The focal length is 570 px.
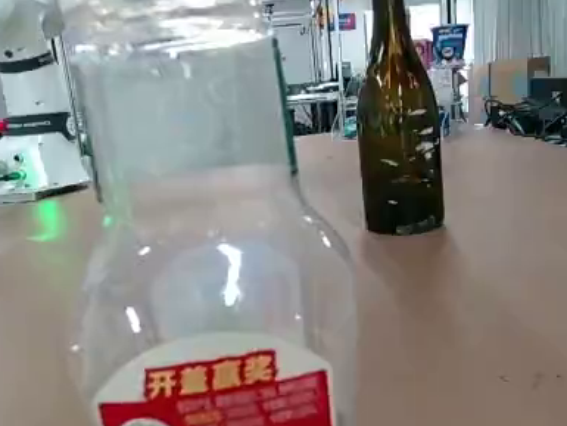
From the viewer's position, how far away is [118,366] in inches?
3.97

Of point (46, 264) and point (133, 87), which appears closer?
point (133, 87)

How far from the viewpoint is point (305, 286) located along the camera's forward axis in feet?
0.358

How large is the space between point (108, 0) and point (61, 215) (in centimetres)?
83.2

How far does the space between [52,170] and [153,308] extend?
3.442 ft

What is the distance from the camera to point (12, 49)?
3.315ft

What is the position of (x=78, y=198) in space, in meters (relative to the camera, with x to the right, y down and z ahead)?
(-0.368, -0.026, 1.028)

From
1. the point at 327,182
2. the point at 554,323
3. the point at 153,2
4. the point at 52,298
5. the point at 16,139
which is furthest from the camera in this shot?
the point at 16,139

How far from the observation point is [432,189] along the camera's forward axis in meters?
0.590

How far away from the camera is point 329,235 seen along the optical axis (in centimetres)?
12.1

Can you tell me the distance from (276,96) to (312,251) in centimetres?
3.1

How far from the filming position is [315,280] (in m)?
0.111

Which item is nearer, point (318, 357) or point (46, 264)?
point (318, 357)

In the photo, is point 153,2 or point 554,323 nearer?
point 153,2

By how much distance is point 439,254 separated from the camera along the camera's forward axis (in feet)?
1.713

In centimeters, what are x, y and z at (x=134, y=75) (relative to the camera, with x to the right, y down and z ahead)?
(-2.7, -2.4, 10.3)

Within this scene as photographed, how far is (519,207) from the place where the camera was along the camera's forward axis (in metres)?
0.657

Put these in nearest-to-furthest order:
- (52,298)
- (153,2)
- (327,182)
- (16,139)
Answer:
(153,2)
(52,298)
(327,182)
(16,139)

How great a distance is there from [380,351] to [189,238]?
0.881ft

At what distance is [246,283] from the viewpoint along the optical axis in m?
0.103

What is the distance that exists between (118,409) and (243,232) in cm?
3.8

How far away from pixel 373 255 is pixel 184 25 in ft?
1.480

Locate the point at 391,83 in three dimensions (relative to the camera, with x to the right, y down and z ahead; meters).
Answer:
(0.107, -0.129, 0.573)
